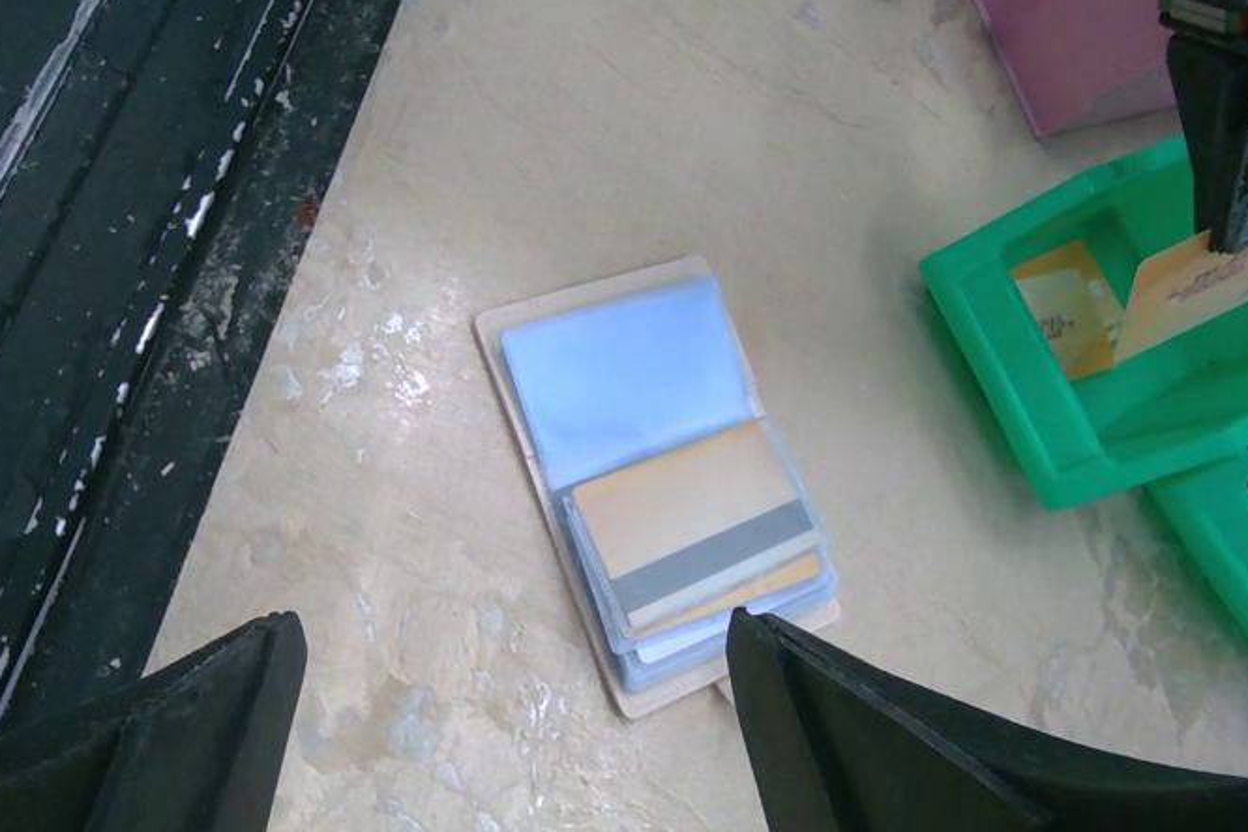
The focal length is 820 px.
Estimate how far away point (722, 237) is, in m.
0.353
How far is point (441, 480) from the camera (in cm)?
29.4
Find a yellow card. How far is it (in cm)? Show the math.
Position in the image: (1065, 291)
Edge pixels: (1046, 253), (1109, 368)
Size in the image = sqrt((1109 - 1046)^2 + (368 - 253)^2) = 131 px
Actual size: about 6.4 cm
Distance from the camera = focal length * actual size / size in the image = 820 * 6.4 / 131 = 40.1 cm
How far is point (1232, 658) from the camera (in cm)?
38.9
